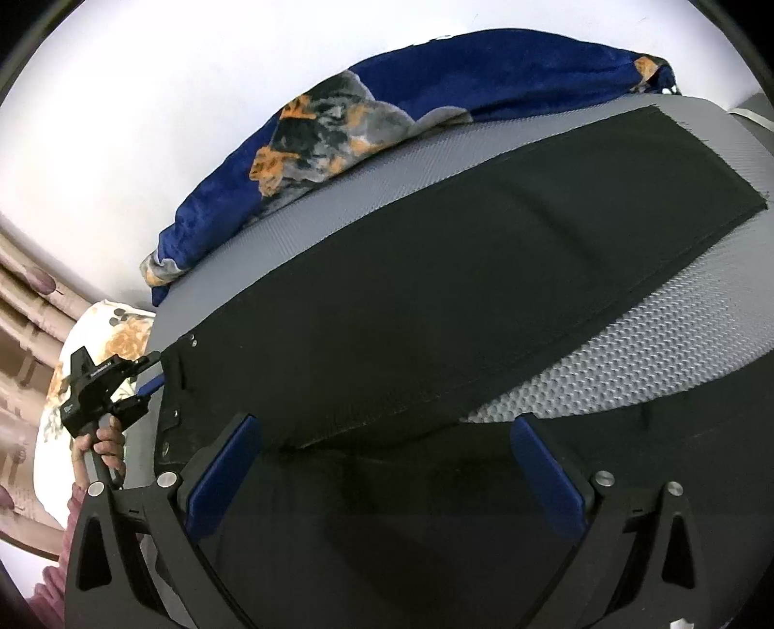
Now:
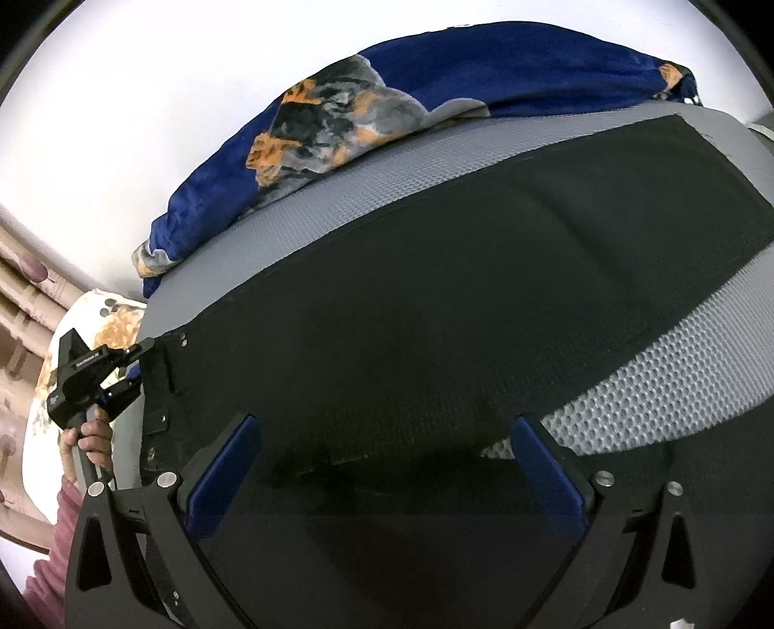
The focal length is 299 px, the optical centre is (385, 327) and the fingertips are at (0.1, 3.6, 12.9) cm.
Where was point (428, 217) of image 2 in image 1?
[417, 217]
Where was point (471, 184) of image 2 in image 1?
[457, 185]
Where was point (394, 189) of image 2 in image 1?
[386, 194]
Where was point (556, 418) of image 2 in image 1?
[533, 385]
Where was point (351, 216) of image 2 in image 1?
[348, 220]
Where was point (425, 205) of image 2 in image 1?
[417, 207]
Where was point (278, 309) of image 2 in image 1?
[284, 307]
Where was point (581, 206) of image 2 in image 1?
[558, 197]
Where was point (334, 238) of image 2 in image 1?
[333, 241]
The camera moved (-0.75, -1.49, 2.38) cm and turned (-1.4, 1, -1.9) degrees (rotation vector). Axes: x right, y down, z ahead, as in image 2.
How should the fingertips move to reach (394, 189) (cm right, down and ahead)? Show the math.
Same point in image 1: (386, 194)
Lens distortion: small
With the camera's turn undone = (386, 194) rotated by (1.4, -1, 1.9) degrees = (385, 185)
Disparity in x = 385 − 394 = -9 px, too small to triangulate
Depth by eye ≈ 26.6 cm
Right of the camera ≈ 0.8 cm
Down from the camera ≈ -13.3 cm
Offset = (right, down, depth) − fingertips = (0.8, -13.3, 26.6) − (0.1, 3.6, 12.9) = (0.7, -16.9, 13.7) cm
Between the fingers? no
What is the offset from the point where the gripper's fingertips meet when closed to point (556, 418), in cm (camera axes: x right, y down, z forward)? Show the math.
Same point in image 1: (533, 385)
Lens distortion: too large to triangulate
Depth by eye ≈ 13.2 cm
Right of the camera ≈ 8.9 cm
Down from the camera ≈ 4.7 cm
Offset = (right, down, depth) − fingertips = (8.9, 4.7, 13.2) − (0.1, 3.6, 12.9) = (8.8, 1.1, 0.3) cm
Between the fingers? no
